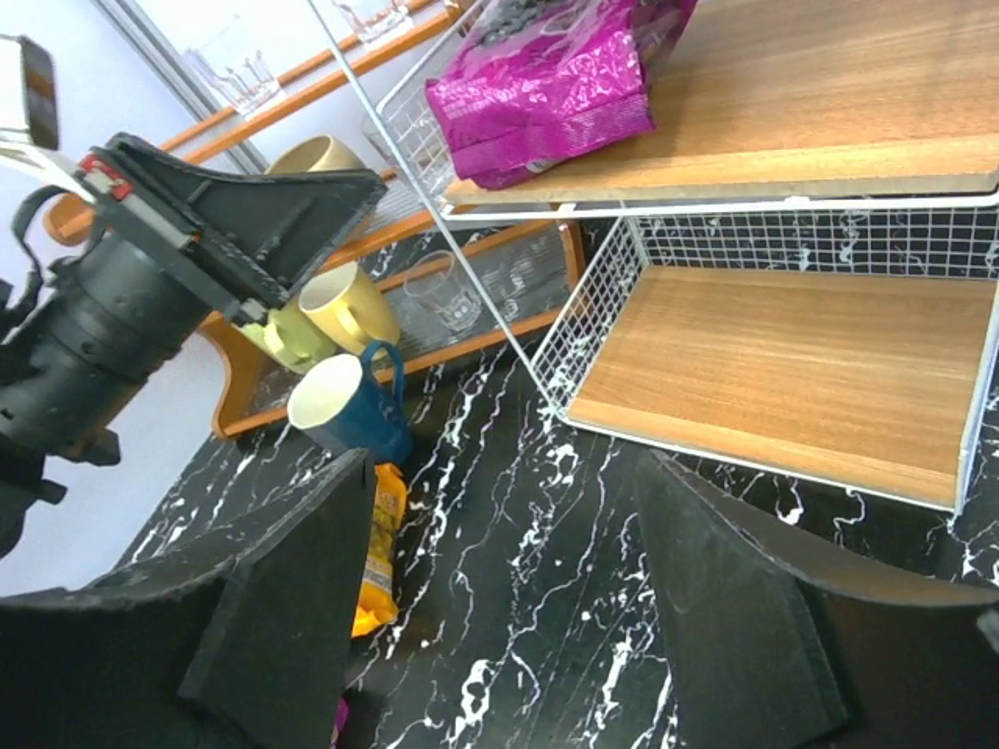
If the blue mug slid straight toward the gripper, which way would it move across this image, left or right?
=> right
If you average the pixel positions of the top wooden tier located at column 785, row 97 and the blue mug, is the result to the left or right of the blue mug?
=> right
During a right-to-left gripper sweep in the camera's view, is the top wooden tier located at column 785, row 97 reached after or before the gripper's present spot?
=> before
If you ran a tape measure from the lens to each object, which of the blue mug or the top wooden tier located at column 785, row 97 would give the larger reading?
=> the blue mug
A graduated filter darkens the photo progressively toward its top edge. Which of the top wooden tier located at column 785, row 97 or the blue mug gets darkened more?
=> the top wooden tier
